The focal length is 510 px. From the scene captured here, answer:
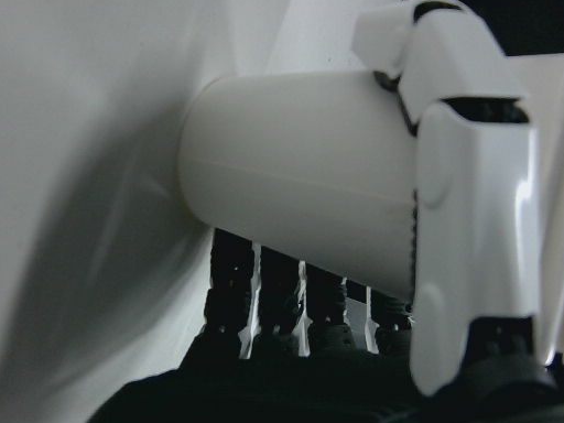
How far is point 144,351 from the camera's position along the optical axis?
8.64 inches

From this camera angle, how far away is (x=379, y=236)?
117 mm

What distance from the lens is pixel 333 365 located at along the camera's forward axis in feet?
0.37

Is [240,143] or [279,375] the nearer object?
[279,375]

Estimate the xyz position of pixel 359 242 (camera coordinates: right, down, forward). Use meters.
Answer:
(0.019, 0.008, 0.124)

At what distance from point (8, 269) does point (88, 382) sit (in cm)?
7.4

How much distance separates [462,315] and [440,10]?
0.197 ft

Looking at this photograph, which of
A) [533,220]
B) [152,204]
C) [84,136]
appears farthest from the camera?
[152,204]

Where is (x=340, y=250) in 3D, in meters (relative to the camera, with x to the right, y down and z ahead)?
(0.015, 0.010, 0.128)

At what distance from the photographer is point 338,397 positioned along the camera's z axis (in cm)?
10.0

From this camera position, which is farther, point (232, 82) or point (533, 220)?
point (232, 82)

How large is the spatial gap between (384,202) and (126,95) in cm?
8.3

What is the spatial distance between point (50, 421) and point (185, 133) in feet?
0.35

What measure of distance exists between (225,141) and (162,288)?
0.08 meters

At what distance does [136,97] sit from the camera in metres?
0.15

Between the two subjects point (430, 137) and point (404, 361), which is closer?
point (430, 137)

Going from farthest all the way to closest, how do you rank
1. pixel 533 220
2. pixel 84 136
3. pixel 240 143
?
1. pixel 240 143
2. pixel 84 136
3. pixel 533 220

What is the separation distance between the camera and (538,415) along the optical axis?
71 millimetres

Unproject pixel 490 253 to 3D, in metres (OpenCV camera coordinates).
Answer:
(0.033, 0.007, 0.080)

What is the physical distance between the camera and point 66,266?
0.15 meters

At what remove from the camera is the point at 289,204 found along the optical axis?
0.14 metres

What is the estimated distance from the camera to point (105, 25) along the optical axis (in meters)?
0.13

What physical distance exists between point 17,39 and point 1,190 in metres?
0.03
